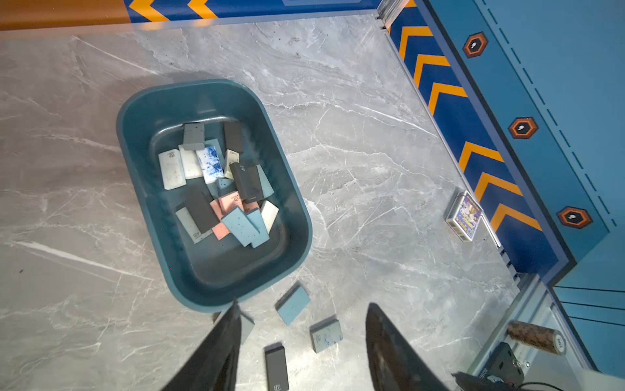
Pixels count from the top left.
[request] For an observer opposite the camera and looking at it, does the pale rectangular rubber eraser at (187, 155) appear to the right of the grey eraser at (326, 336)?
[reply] Yes.
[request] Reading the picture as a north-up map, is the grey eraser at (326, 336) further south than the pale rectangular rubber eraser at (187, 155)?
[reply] Yes.
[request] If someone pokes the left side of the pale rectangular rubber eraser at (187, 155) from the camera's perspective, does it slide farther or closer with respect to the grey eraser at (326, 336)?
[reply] Closer.
